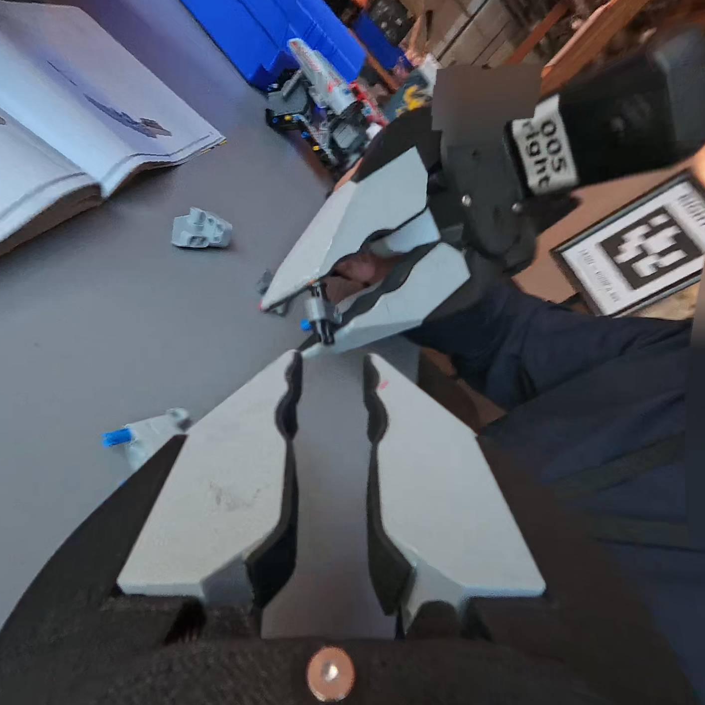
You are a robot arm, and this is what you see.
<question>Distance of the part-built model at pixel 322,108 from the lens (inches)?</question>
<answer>Maybe 18.2 inches.</answer>
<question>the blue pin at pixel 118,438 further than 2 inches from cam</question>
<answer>yes</answer>
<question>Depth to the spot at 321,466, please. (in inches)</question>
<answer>It's 8.1 inches away.</answer>
